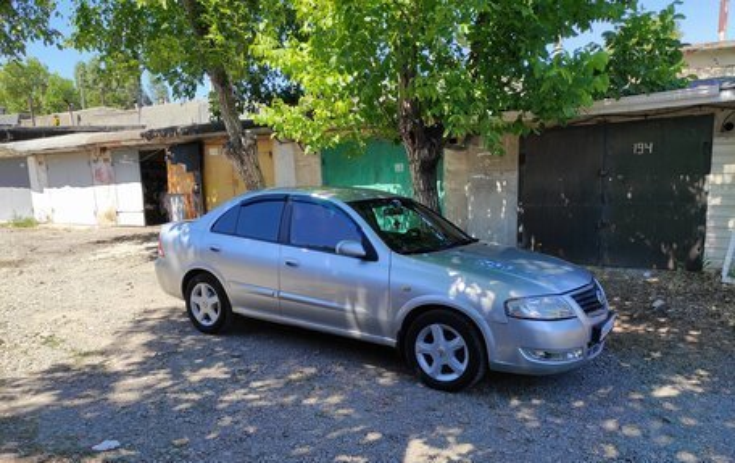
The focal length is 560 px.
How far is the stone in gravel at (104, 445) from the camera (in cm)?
368.9
